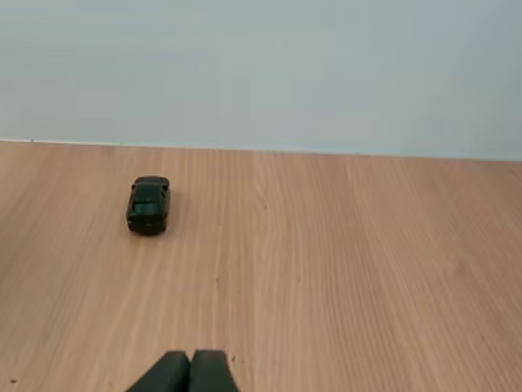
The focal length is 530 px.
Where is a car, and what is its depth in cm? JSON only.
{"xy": [146, 203], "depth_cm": 36.8}
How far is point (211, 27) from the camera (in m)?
0.425
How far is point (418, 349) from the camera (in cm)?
29.6
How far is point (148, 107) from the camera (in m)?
0.465
